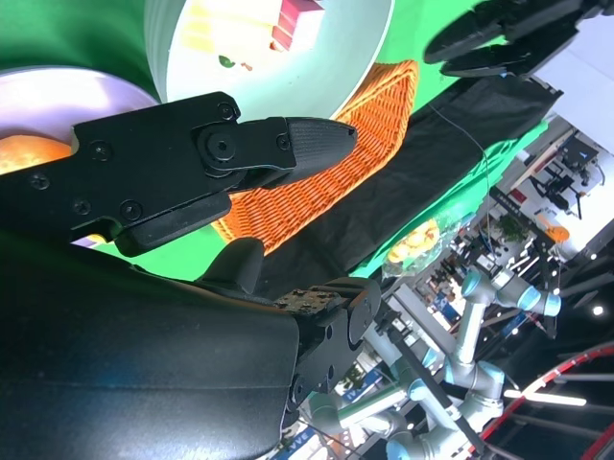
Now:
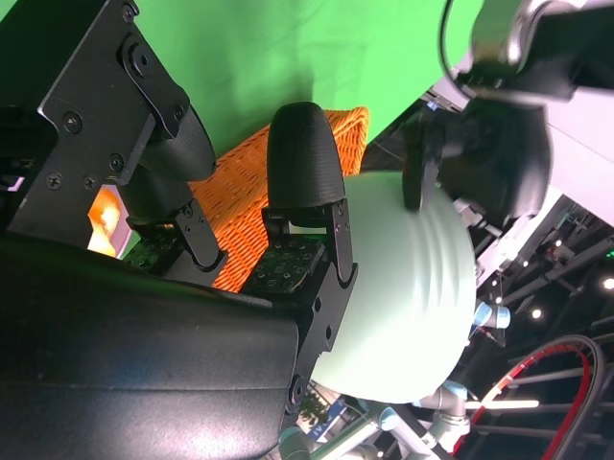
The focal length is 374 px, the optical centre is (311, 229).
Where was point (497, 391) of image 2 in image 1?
[541, 383]
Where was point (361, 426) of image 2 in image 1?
[390, 393]
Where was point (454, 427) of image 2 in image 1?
[485, 409]
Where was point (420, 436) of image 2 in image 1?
[445, 408]
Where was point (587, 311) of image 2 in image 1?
out of view
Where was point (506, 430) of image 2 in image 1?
[545, 424]
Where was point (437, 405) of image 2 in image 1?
[471, 385]
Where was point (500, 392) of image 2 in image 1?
[544, 385]
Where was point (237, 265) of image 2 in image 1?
[274, 216]
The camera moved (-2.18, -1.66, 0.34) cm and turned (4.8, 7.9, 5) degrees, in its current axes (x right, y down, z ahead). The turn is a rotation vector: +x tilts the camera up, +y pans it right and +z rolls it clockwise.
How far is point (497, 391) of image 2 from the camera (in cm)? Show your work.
In image 1: (541, 383)
Lens distortion: small
Without the rotation = (541, 383) rotated by (-4.8, -7.9, -5) degrees = (495, 390)
Shift in x = 495 - 497 = -2 px, too small to triangulate
Depth ≈ 512.5 cm
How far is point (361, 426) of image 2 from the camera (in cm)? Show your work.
In image 1: (390, 393)
Lens distortion: small
Without the rotation = (390, 393) rotated by (-4.8, -7.9, -5) degrees = (355, 422)
Shift in x = 355 - 361 = -6 px, too small to triangulate
Depth ≈ 124.1 cm
